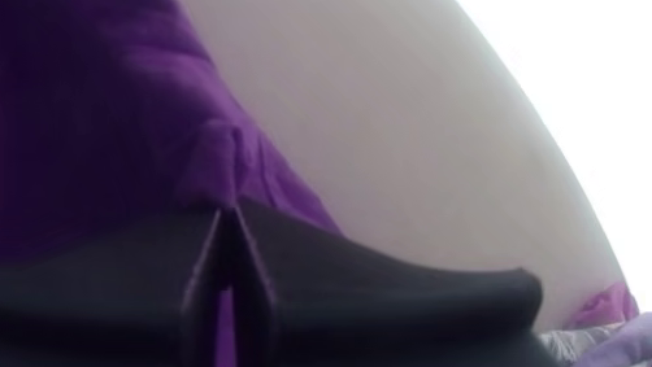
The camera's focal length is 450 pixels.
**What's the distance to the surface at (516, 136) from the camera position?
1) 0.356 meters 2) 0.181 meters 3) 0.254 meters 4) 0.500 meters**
1)

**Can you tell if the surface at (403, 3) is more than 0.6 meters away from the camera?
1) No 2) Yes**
1)

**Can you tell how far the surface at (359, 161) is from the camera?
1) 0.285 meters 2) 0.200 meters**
1)

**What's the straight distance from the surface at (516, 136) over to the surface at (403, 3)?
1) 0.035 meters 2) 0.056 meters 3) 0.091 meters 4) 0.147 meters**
4)

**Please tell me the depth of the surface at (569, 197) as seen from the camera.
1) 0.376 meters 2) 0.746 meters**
1)

